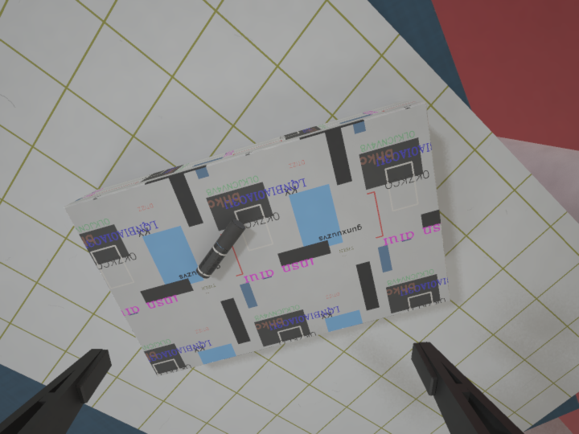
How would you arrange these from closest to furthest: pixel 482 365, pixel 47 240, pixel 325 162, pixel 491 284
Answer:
pixel 325 162 → pixel 47 240 → pixel 491 284 → pixel 482 365

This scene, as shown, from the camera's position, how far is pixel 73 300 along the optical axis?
27.5 centimetres

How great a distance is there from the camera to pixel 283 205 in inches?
8.36

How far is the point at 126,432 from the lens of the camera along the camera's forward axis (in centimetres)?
33.3

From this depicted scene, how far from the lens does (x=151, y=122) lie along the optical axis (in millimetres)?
230

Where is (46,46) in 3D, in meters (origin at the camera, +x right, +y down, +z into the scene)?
(-0.156, -0.110, 0.211)

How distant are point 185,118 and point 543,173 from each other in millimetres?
381

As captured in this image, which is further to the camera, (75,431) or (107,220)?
(75,431)

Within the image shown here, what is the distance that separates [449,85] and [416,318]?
0.648 feet

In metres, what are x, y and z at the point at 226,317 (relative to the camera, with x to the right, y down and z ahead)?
(-0.046, 0.073, 0.240)

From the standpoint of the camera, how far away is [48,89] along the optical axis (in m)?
0.22

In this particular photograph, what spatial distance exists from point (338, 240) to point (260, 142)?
0.09 m

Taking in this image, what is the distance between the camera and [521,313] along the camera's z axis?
0.30 metres

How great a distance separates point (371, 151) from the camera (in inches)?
7.99

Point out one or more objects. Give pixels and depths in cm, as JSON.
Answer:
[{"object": "box", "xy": [297, 246], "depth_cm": 22.3}, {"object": "battery", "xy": [220, 248], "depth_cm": 20.9}]

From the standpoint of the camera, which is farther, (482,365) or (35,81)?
(482,365)

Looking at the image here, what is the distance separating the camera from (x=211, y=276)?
227 millimetres

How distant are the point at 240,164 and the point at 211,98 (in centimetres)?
6.0
